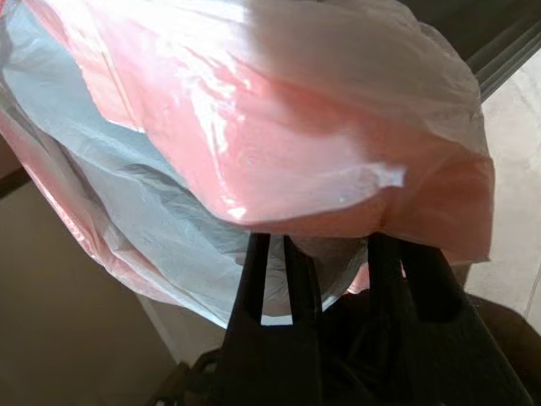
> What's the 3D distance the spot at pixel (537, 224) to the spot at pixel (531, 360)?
20.6 cm
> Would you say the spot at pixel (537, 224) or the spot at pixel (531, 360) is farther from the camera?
the spot at pixel (531, 360)
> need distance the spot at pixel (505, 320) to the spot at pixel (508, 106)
27.4 cm
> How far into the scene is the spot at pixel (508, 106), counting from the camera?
40.0 cm
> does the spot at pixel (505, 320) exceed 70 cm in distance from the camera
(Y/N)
N
